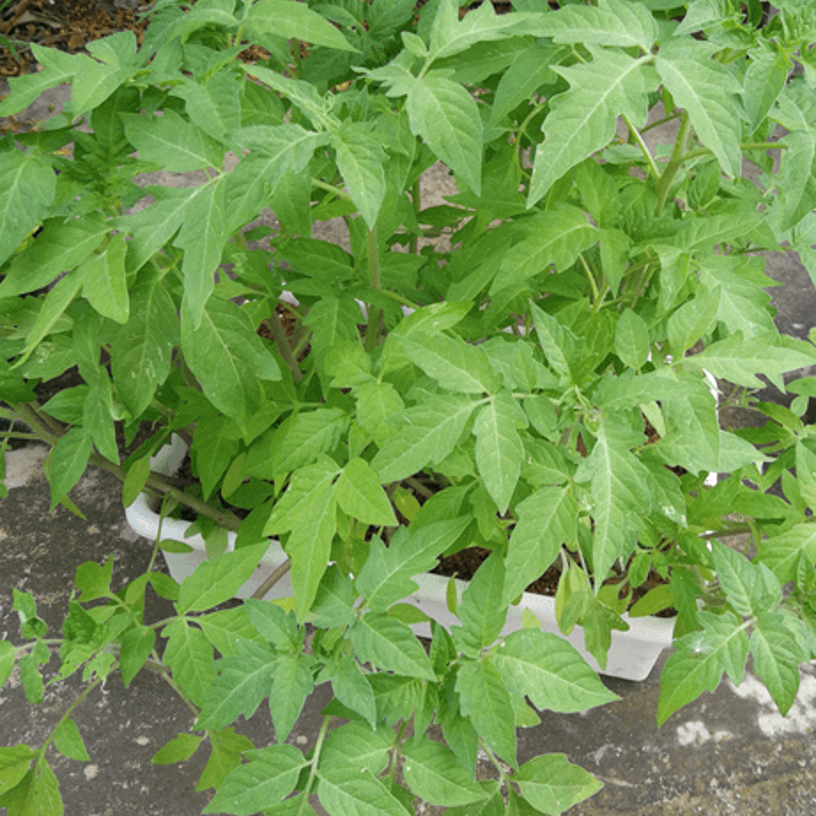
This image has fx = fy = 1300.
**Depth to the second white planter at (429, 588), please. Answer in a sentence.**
In camera coordinates, the second white planter at (429, 588) has a depth of 39.4 inches.

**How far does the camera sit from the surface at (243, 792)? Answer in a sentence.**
The camera sees the surface at (243, 792) at a depth of 29.5 inches.

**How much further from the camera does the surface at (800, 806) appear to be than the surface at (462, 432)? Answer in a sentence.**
Relative to the camera, the surface at (800, 806) is deeper than the surface at (462, 432) by 13.0 inches.

